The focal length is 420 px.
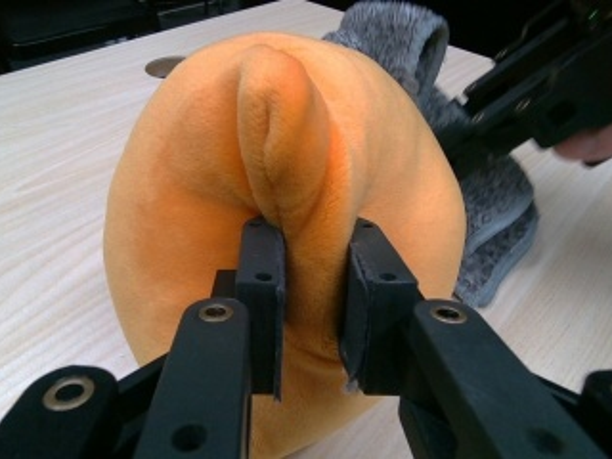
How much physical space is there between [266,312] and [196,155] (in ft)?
0.126

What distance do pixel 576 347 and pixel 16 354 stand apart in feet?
0.784

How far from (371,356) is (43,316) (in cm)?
16.3

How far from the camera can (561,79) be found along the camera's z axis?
5.69 inches

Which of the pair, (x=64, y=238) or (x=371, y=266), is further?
(x=64, y=238)

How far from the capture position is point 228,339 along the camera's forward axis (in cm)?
6.2

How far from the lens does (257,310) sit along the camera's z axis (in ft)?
0.240

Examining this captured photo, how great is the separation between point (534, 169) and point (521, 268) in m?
0.099

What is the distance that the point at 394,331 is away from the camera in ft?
0.248

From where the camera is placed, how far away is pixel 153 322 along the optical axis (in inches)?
4.09

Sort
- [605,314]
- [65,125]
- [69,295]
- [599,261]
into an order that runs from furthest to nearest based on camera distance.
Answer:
[65,125] → [599,261] → [605,314] → [69,295]

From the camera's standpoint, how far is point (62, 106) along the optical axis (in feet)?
1.000

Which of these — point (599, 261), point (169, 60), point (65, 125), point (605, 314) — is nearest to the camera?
point (605, 314)

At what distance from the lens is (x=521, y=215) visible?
20.5cm

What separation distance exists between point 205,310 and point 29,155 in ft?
0.843

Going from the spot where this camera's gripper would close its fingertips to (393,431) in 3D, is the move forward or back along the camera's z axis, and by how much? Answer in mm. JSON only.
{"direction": "forward", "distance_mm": 42}

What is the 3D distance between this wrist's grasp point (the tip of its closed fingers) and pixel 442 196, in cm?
4.1

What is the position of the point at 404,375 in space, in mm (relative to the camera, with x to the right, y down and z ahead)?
(17, 26, 76)

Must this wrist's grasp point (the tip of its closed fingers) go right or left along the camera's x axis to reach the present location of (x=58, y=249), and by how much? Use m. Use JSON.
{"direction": "left", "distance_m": 0.127}

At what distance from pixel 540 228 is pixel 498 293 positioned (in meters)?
0.063

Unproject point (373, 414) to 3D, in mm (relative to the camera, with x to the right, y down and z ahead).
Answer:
(25, 70, 160)

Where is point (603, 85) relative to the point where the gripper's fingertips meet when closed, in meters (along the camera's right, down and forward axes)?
(0.097, -0.055, 0.030)

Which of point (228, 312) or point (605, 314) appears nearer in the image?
point (228, 312)

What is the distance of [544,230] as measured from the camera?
9.66 inches

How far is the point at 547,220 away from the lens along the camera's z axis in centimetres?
25.2

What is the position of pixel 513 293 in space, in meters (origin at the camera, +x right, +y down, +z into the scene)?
(0.100, 0.031, 0.209)

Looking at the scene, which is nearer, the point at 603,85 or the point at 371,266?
the point at 371,266
